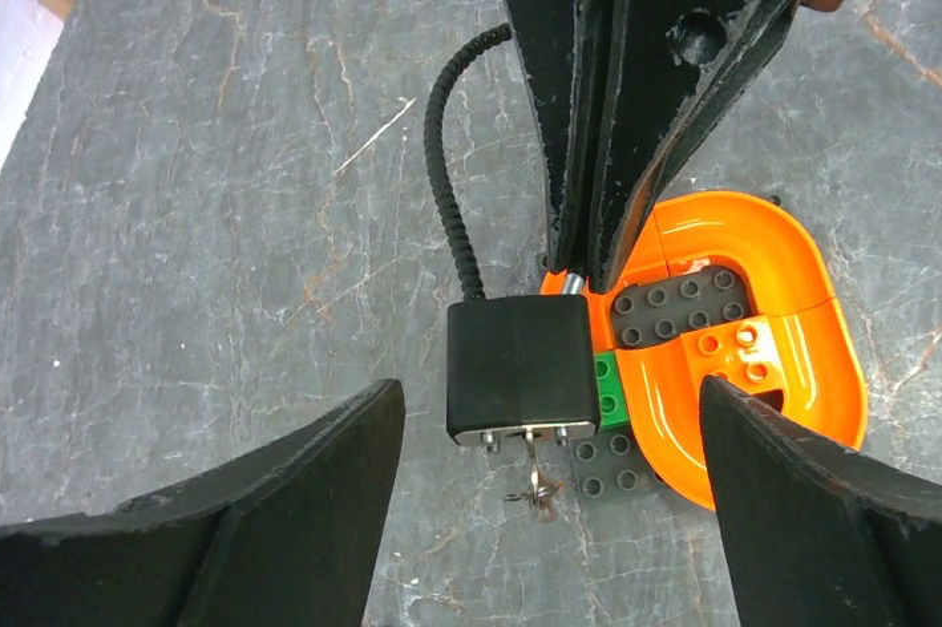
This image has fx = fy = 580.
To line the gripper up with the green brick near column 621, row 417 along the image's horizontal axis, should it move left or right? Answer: right
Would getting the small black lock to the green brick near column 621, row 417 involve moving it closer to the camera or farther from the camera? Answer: farther
